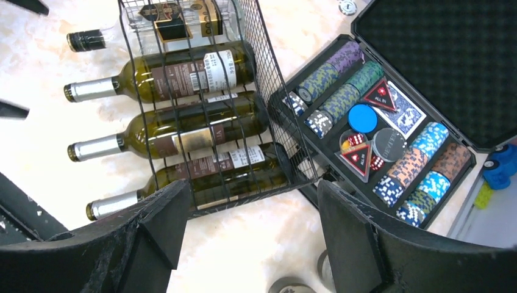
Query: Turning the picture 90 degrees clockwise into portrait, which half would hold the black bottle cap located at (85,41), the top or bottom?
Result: top
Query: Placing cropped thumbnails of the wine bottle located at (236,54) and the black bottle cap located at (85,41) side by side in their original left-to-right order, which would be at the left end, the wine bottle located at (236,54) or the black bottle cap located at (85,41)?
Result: the black bottle cap
